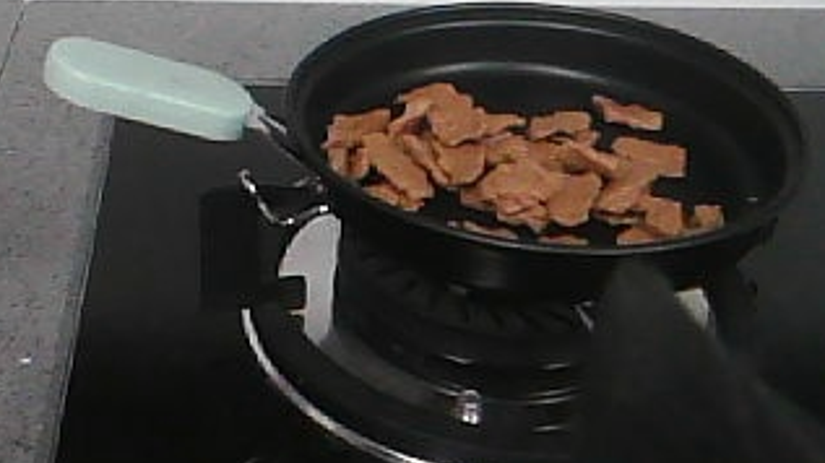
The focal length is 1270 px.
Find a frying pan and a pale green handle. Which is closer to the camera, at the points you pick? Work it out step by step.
Frying pan: at (529, 61), depth ~ 48.8 cm
Pale green handle: at (108, 76), depth ~ 37.7 cm
Compare the depths: 37.7 < 48.8
Closer to the camera: pale green handle
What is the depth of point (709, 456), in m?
0.092
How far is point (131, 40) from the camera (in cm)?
66.4
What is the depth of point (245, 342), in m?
0.449
